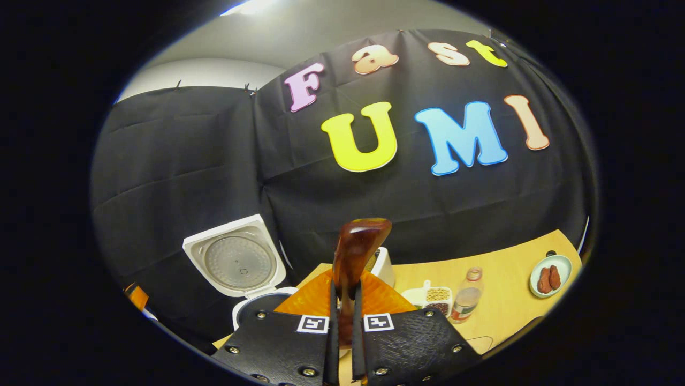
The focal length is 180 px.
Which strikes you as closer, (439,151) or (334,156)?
(439,151)

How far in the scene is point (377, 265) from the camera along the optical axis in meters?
0.439

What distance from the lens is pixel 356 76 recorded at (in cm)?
63.3

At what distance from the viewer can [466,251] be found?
0.574 m

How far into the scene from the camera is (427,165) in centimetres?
60.5

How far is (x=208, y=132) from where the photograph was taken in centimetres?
78.3

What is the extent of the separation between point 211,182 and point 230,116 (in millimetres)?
571

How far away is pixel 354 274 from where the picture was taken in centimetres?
9.4

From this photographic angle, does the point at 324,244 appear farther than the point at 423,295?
Yes

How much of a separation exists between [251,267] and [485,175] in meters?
0.870

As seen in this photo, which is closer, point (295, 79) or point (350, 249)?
point (350, 249)

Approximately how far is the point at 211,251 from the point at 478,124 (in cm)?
99.3

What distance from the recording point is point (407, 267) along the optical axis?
23.80 inches

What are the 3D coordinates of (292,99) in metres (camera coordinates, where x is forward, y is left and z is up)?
(0.772, 0.278, 0.599)

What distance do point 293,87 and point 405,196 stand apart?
0.876m

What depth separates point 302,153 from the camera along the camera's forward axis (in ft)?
2.711

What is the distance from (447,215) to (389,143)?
0.406 metres

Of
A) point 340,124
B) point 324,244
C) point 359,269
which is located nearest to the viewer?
point 359,269

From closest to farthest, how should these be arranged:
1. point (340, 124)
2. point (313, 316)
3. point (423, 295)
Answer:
point (313, 316), point (423, 295), point (340, 124)

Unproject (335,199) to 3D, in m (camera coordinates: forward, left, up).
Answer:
(0.813, 0.041, -0.015)

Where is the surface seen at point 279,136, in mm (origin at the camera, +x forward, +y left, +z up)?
(873, 367, 384)

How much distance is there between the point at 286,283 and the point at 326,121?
1.316m

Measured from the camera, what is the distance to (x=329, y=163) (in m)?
0.780
